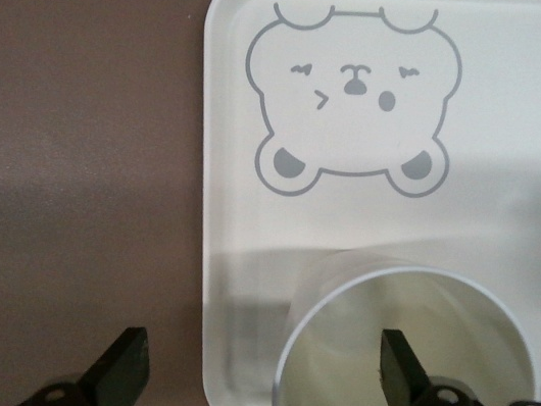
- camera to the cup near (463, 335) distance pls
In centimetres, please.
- 17.5cm.
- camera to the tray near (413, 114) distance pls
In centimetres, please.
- 19.1cm.
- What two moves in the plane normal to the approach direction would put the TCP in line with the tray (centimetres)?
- Right by 7.1cm, up by 10.1cm.
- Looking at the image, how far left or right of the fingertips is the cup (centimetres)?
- Right by 8.8cm.
